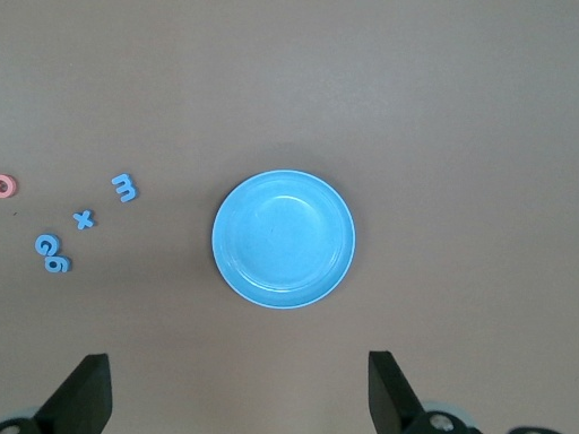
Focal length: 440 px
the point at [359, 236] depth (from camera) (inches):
25
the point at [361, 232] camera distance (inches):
25
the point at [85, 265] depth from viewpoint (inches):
25
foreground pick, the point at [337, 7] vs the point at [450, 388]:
point at [337, 7]
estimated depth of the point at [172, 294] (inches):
25
